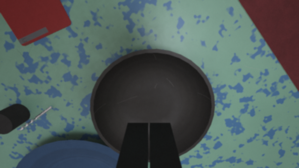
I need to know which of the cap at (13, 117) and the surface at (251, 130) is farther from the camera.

surface at (251, 130)

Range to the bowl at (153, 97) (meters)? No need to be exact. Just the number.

0.15

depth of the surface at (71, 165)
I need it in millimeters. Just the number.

176

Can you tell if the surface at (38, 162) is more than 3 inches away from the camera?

Yes

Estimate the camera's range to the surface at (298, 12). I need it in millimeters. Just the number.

1002

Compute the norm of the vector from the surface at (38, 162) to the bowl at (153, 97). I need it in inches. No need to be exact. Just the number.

6

